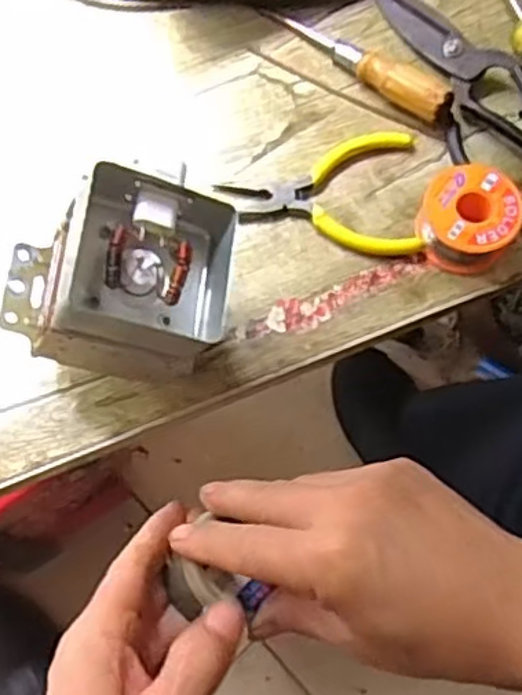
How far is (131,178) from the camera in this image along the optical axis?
36.0cm

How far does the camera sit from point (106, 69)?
52.1cm

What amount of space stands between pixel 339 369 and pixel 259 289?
1.546 feet

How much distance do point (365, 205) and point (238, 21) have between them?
0.16m

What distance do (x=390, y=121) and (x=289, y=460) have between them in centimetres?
48.7

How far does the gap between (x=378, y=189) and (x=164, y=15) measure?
0.19m

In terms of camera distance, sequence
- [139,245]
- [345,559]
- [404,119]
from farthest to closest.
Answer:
[404,119] → [139,245] → [345,559]

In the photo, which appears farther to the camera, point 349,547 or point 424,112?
point 424,112

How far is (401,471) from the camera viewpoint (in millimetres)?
339

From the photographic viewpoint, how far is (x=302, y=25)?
20.60 inches

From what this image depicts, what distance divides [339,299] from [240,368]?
7.1cm

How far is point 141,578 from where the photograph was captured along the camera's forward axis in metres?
0.35

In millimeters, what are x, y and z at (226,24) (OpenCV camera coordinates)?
(-23, -211, 529)

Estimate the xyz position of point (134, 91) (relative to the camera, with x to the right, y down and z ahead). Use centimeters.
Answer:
(-8.2, -16.4, 51.4)

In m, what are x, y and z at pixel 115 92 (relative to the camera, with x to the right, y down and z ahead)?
(-0.094, -0.163, 0.514)

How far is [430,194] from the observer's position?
1.466 feet

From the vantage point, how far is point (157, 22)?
53.1cm

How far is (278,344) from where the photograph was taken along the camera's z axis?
1.460ft

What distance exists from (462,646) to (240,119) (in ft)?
1.12

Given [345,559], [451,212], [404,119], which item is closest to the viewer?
[345,559]

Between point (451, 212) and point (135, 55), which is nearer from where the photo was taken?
point (451, 212)

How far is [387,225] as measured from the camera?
0.47 meters

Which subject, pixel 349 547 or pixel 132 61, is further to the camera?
pixel 132 61
